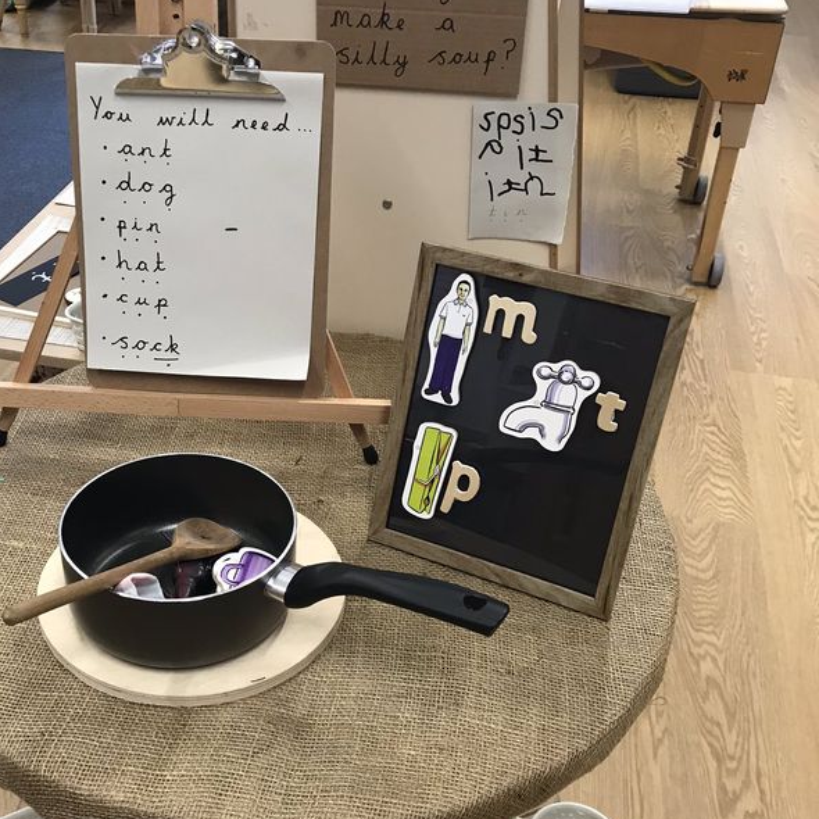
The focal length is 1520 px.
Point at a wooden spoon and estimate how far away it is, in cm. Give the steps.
Position in the image: (181, 549)
Edges: (3, 618), (231, 529)
Span in the image = √((231 − 3)² + (618 − 529)²) = 245 px
True span ≈ 19.5 cm
Depth = focal length × true span / span in the image = 1520 × 19.5 / 245 = 121.0 cm
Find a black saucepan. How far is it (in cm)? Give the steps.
Position in the image: (231, 615)
Edges: (60, 536), (505, 611)
Span in the image = √((505 − 60)² + (611 − 536)²) = 451 px
True span ≈ 35.7 cm
Depth = focal length × true span / span in the image = 1520 × 35.7 / 451 = 120.3 cm
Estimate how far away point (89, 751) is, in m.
1.15
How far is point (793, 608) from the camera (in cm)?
215.8
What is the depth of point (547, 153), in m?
1.41
